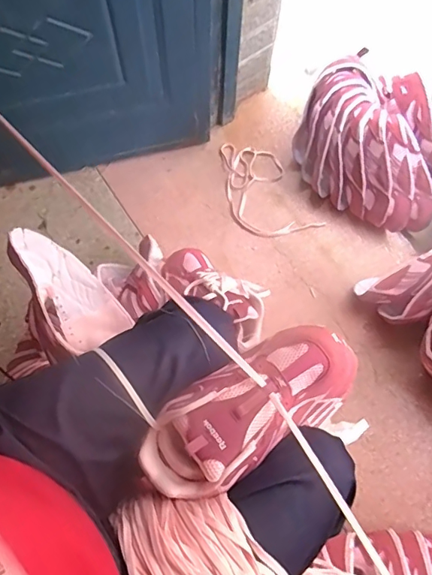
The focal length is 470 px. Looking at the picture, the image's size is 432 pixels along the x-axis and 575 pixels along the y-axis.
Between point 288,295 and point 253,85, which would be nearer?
point 288,295

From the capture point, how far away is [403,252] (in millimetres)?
1087

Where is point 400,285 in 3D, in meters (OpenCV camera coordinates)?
(0.381, -0.003, 0.976)

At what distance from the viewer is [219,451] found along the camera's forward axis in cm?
46.0

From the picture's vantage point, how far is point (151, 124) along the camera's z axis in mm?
1034

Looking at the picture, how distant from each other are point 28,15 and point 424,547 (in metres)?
1.090

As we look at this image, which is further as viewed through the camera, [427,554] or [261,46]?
[261,46]

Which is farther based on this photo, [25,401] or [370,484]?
[370,484]

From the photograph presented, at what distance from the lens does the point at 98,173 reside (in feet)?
3.677

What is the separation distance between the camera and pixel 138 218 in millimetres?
1095

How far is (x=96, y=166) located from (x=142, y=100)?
232 millimetres

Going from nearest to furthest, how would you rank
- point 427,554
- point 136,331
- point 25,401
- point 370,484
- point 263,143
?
point 25,401 → point 136,331 → point 427,554 → point 370,484 → point 263,143

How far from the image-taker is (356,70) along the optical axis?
1131mm

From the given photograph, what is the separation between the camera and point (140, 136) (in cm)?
106.8

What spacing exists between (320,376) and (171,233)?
25.06 inches

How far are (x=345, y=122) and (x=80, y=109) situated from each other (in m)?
0.563

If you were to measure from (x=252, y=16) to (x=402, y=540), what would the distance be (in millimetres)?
1078

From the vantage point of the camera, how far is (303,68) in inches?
54.92

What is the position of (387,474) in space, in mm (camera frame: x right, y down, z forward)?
(336, 367, 910)

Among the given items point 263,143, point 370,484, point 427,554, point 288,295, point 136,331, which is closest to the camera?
point 136,331

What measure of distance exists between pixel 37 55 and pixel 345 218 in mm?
731

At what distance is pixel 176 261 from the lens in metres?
0.833

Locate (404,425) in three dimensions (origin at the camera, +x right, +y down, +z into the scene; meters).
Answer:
(0.385, 0.284, 0.951)
